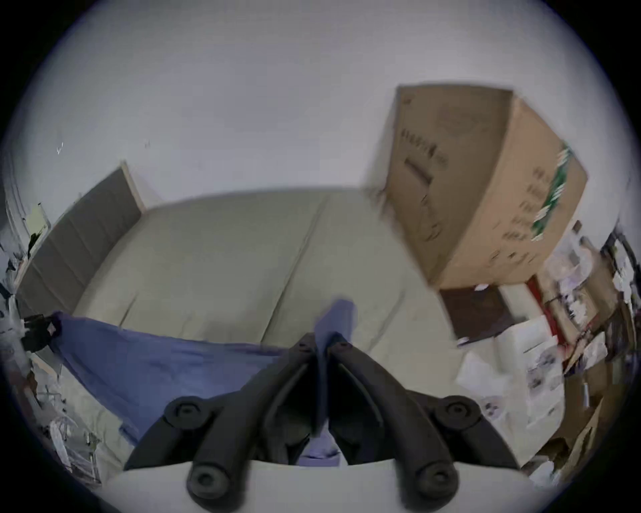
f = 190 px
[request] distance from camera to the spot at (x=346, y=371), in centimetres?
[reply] 7.2
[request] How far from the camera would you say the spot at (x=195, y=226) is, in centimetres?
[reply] 67.8
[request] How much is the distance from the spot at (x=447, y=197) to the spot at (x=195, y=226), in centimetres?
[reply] 88.4
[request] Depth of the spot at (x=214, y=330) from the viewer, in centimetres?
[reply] 37.9
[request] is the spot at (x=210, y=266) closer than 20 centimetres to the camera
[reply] No.
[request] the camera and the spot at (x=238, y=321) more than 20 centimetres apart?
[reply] Yes.
